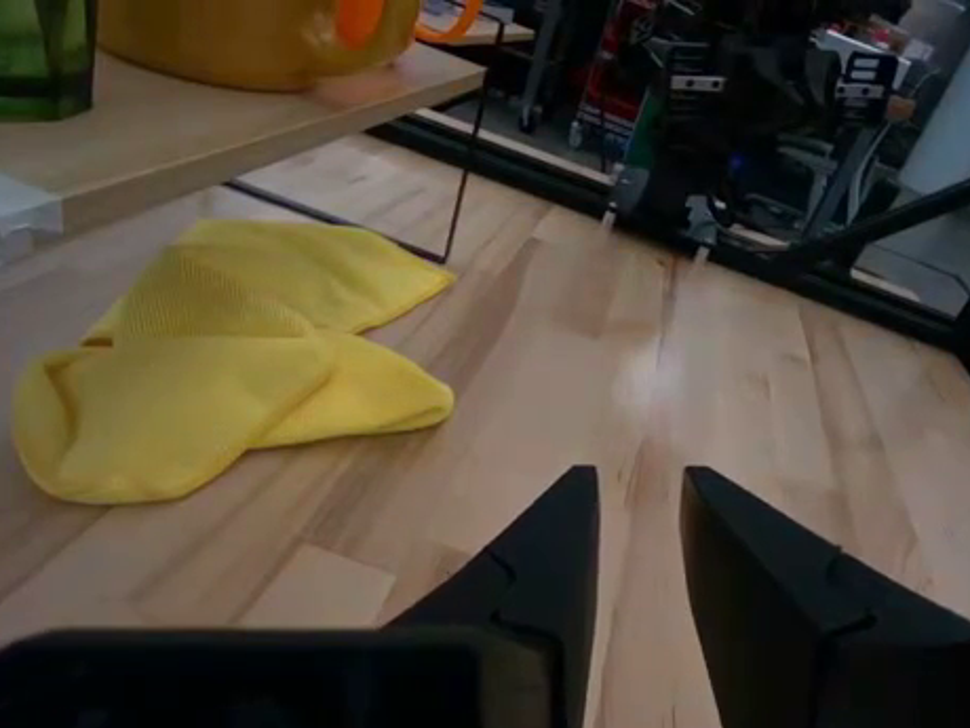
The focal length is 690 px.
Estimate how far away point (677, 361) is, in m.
0.529
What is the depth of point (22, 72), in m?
0.188
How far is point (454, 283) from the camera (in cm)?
51.7
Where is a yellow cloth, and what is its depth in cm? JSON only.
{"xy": [220, 368], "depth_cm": 29.7}
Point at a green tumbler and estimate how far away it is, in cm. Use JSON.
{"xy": [1, 51], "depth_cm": 18.3}
